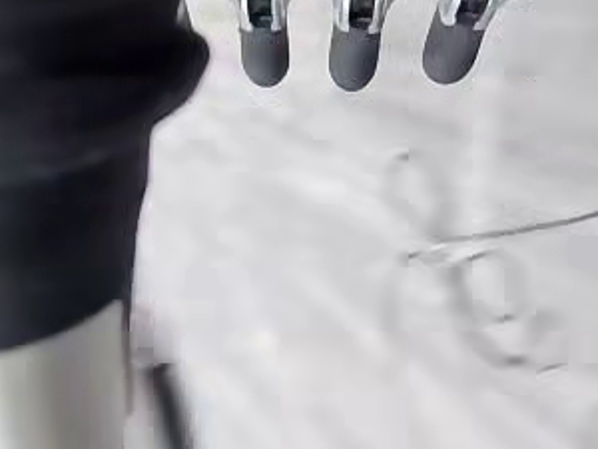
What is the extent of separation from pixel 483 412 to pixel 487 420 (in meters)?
0.01

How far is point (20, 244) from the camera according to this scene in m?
0.07

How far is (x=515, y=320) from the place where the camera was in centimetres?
81.7

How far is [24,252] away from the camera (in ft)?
0.23

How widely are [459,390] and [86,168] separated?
0.91m

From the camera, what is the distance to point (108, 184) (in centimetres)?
7.2

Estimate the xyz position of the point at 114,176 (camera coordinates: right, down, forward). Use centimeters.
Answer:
(-2.3, -0.6, 7.2)

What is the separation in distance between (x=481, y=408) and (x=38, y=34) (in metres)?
0.92

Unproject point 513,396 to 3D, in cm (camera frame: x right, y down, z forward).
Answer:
(28.5, 22.8, 83.4)

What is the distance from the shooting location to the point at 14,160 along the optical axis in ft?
0.20

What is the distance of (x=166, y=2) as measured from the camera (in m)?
0.06

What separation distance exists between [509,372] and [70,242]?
845 mm

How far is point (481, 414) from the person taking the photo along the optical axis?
0.88 m

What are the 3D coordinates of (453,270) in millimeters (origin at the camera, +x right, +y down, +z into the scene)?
(220, 65, 880)

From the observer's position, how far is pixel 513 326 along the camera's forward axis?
32.23 inches

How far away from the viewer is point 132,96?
0.06 meters

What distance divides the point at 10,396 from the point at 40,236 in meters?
0.03
